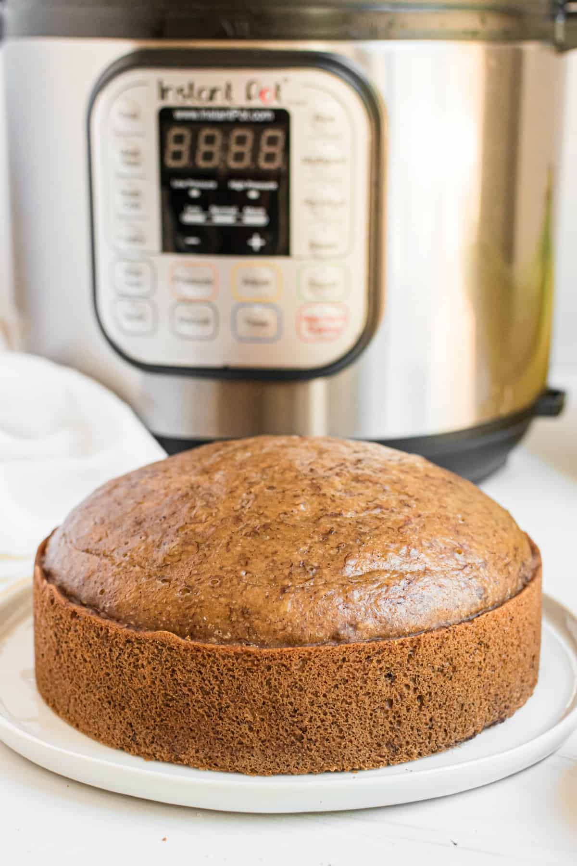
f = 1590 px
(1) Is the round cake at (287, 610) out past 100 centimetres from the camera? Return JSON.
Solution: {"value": false}
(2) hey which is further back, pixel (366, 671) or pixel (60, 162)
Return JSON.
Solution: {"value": "pixel (60, 162)"}
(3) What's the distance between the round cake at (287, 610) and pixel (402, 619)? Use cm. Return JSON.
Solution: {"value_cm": 4.2}
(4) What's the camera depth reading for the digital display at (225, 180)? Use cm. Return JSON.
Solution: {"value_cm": 81.9}
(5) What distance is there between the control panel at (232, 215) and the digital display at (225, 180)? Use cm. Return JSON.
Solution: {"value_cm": 1.8}
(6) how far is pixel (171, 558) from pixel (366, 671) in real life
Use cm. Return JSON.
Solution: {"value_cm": 8.5}
